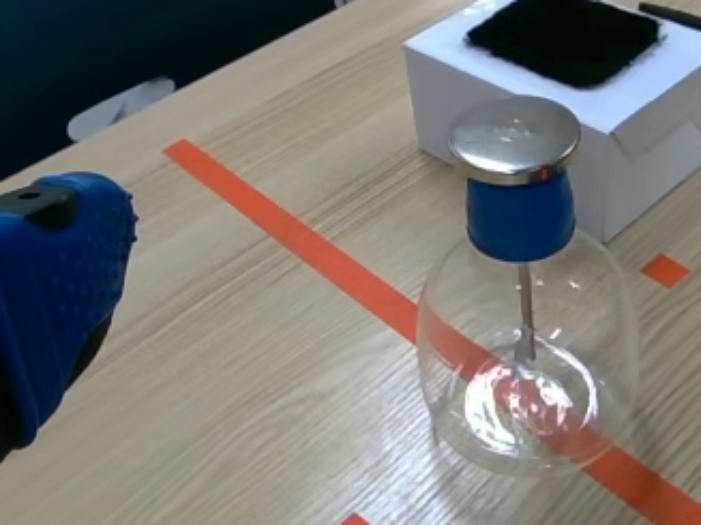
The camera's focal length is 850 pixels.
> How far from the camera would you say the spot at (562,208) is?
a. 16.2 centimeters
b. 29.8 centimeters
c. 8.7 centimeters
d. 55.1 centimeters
b
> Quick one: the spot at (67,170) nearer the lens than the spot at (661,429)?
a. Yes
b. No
b
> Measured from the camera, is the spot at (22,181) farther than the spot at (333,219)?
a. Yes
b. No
a
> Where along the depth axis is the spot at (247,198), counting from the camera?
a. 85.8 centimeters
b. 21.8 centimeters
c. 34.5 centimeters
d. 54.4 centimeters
d
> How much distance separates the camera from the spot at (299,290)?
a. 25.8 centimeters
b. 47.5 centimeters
b
